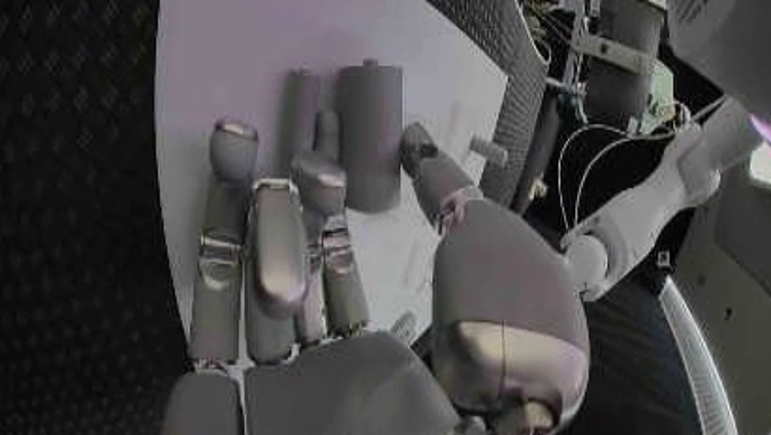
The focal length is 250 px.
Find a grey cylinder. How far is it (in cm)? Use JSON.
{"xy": [369, 95], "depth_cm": 12.2}
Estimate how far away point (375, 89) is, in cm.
12.1
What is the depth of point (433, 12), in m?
0.169
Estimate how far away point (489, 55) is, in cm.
26.7
